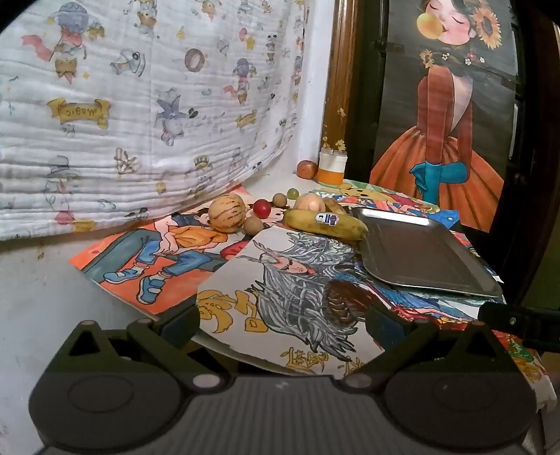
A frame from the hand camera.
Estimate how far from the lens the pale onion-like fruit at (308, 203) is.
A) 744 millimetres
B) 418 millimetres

B)

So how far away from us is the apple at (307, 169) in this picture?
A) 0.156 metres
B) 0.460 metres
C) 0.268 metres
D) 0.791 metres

D)

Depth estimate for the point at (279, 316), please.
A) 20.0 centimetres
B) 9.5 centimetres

A)

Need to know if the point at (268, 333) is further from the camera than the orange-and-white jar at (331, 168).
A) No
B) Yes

A)

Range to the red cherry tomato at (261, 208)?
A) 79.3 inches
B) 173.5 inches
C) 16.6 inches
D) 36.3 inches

C)

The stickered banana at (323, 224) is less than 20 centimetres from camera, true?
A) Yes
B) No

B)

